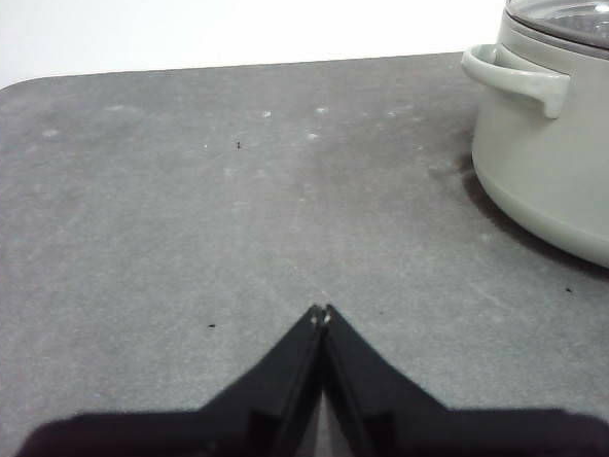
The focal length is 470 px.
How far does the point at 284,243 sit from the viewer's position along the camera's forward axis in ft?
1.10

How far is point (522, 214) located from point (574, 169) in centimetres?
5.1

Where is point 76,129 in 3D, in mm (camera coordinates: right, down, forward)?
(-249, -109, 524)

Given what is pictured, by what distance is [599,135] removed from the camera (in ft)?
0.80

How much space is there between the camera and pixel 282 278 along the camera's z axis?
306mm

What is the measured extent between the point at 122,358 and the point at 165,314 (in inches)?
1.39

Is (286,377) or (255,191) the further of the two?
(255,191)

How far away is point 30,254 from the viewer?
1.114 feet

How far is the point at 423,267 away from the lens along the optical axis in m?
0.31

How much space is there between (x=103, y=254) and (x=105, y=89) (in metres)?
0.38

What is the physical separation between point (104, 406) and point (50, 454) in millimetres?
205

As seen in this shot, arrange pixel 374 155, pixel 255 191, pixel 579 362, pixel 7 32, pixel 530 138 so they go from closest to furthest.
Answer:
pixel 579 362, pixel 530 138, pixel 255 191, pixel 374 155, pixel 7 32

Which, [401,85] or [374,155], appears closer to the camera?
[374,155]

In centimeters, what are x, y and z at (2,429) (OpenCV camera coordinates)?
(-14.4, 9.6, 22.8)

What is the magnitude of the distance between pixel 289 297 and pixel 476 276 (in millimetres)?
122

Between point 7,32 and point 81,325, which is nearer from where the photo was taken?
point 81,325

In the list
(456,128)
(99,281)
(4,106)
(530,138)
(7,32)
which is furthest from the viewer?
(7,32)

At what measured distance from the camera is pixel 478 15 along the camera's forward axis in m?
0.70

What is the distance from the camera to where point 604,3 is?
0.35 metres

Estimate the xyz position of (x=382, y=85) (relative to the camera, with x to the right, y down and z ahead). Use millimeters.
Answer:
(100, -184, 598)

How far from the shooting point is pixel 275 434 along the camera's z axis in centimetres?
7.1

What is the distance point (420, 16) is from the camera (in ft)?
2.27

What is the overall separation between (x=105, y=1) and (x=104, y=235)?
0.45m
